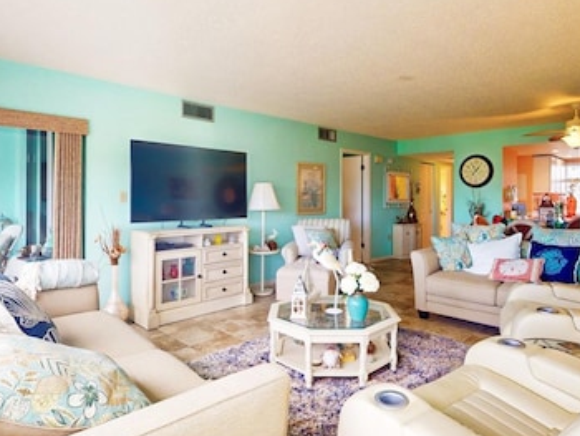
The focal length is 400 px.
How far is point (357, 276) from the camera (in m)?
2.564
